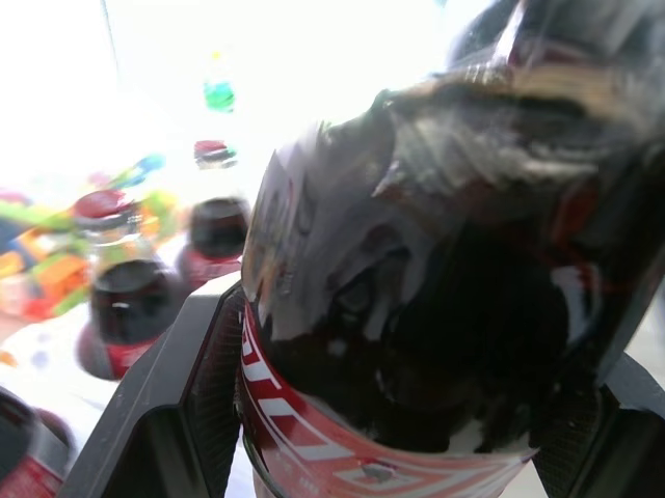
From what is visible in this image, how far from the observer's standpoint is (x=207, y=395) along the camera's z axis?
6.5 centimetres

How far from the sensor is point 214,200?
0.280 meters

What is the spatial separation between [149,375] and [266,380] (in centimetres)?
1.9

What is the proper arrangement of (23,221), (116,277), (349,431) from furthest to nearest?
(23,221) → (116,277) → (349,431)

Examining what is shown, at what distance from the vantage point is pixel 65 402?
215 mm

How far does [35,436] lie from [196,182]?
0.548ft

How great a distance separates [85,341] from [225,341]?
20.9cm

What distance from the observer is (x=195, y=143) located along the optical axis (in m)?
0.267

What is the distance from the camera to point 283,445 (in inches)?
2.52

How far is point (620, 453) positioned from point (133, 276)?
21.5 centimetres

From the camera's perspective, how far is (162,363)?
6.5 cm

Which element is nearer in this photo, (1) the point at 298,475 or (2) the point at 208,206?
(1) the point at 298,475

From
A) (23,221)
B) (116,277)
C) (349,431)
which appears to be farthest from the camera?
(23,221)

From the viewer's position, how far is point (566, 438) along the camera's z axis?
67mm

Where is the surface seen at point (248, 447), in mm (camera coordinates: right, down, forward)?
(-15, 35, 73)

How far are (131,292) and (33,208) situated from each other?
11.03 inches

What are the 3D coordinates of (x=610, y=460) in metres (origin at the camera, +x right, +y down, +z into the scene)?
(0.043, 0.032, 0.062)

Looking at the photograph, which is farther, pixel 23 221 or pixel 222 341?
pixel 23 221

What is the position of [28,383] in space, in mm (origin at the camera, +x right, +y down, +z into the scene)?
(-164, 73, 220)

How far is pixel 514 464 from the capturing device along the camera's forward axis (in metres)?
0.064

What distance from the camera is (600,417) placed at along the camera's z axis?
0.200ft
